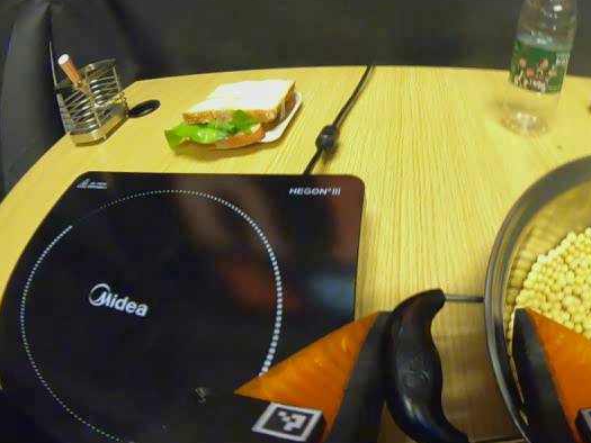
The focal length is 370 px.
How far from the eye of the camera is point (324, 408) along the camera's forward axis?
0.301 feet

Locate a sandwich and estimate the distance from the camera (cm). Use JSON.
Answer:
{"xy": [235, 114], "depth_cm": 36.9}

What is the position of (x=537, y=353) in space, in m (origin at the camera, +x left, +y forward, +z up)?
(-0.074, 0.094, -0.055)

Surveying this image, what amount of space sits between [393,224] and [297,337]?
0.463 ft

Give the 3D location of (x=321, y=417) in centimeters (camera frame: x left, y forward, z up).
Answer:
(0.0, 8.3, -5.9)

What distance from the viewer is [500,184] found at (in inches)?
10.66

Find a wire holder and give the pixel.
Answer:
(90,101)

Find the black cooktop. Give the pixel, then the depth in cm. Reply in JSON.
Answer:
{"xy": [180, 277], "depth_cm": 20.2}

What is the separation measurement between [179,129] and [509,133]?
0.371m

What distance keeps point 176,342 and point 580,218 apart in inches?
10.16

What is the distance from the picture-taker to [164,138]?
1.482 feet

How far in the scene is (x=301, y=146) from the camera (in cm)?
37.5

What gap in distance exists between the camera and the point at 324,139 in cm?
33.5

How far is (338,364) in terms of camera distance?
0.114 metres

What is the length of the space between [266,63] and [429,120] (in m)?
0.390

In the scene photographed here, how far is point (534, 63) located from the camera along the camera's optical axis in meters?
0.259

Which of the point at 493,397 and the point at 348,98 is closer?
the point at 493,397

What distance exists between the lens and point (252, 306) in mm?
181

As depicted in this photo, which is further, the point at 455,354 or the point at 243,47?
the point at 243,47
